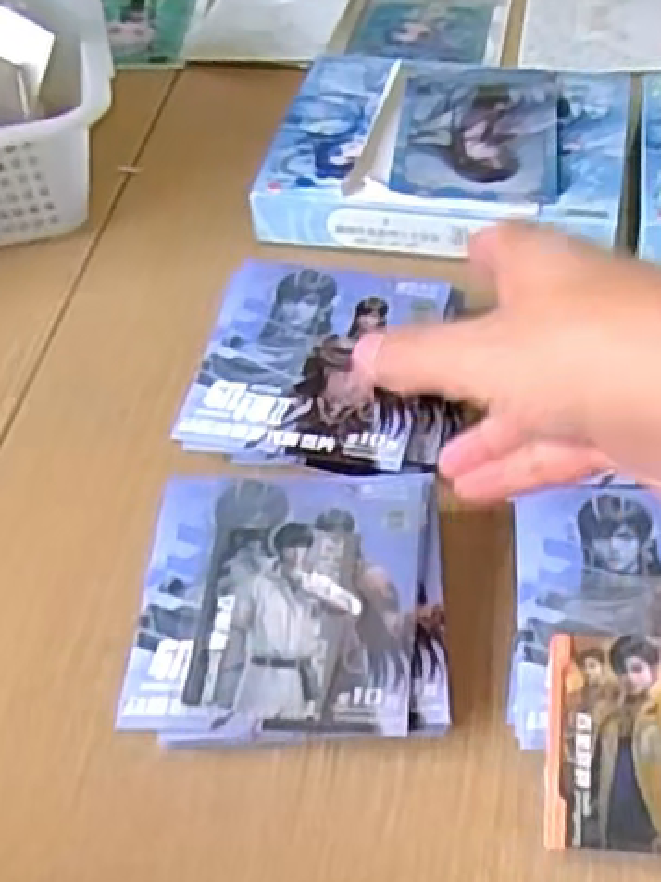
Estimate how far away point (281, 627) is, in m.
0.531
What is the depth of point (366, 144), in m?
0.787
